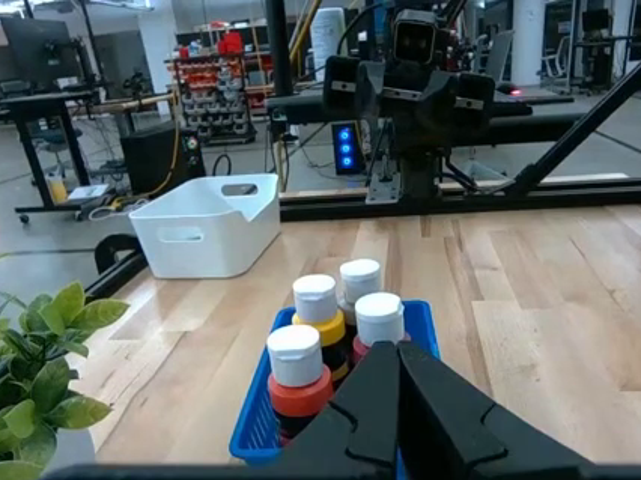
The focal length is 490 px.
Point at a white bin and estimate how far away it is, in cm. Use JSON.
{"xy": [205, 230], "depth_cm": 55.5}
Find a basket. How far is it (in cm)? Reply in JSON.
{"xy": [255, 446], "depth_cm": 27.3}
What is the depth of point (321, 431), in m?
0.066
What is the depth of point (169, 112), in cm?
496.6
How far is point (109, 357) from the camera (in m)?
0.443
